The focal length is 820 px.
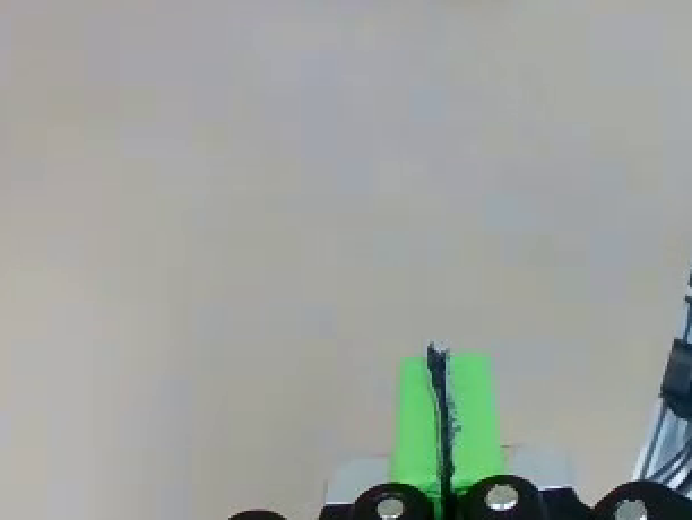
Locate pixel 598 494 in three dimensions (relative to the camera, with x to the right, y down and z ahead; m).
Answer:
(0.145, 0.139, 0.451)

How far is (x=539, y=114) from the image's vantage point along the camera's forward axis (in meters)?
0.425

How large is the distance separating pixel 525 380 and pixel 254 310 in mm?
152

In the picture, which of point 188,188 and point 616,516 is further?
point 188,188

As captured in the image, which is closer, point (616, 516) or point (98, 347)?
point (616, 516)

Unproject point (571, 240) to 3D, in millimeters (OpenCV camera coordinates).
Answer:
(122, -9, 434)

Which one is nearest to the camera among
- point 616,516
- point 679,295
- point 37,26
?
point 616,516

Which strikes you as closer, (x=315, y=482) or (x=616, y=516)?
(x=616, y=516)

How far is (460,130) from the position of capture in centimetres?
42.2

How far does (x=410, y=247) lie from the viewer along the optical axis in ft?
1.396

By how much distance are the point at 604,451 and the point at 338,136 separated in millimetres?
234

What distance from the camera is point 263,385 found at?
426 mm

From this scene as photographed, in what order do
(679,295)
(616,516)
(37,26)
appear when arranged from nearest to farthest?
(616,516) < (37,26) < (679,295)

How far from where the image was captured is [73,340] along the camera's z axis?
0.415m

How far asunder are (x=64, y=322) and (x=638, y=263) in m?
0.314

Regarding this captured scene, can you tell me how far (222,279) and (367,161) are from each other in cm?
9.6

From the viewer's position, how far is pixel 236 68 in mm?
408

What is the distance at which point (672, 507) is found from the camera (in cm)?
10.0

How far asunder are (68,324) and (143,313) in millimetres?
41

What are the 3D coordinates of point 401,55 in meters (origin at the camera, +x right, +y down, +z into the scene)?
(0.029, -0.106, 0.415)

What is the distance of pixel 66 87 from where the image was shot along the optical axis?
1.316 feet

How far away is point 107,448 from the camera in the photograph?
0.422 meters

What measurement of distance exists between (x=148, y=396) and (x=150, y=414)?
0.010 meters
